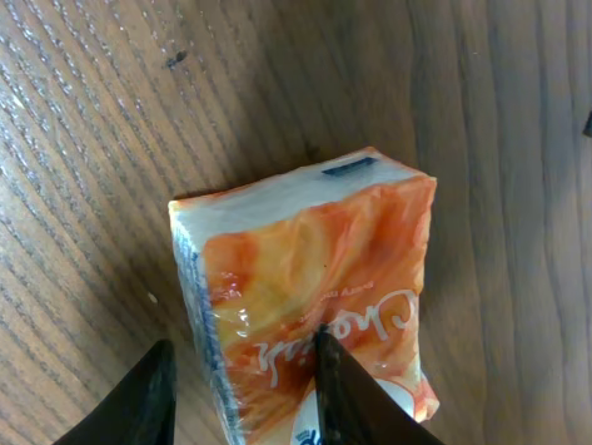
**Question:** The snack packet at (299, 246) is to the right of the end effector, true?
**Answer:** Yes.

**Question:** What's the distance from my viewpoint to the snack packet at (299, 246)?
**Answer:** About 7.8 centimetres.

